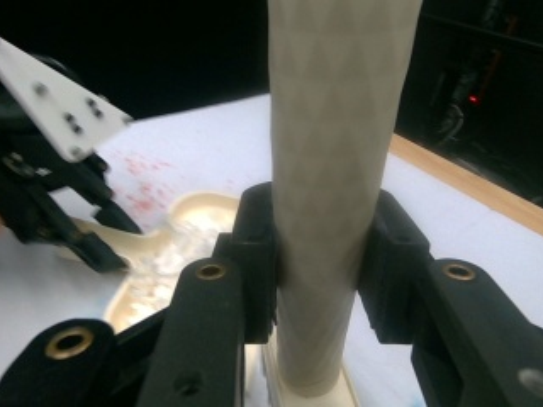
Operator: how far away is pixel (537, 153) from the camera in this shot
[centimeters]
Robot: 154.3 centimeters
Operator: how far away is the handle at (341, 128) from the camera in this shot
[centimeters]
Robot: 6.5 centimeters
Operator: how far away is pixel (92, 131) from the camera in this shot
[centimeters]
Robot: 25.3 centimeters
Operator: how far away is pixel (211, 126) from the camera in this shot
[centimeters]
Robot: 52.6 centimeters
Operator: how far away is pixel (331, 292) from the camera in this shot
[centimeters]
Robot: 9.1 centimeters
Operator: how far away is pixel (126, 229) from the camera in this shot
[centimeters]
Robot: 31.3 centimeters
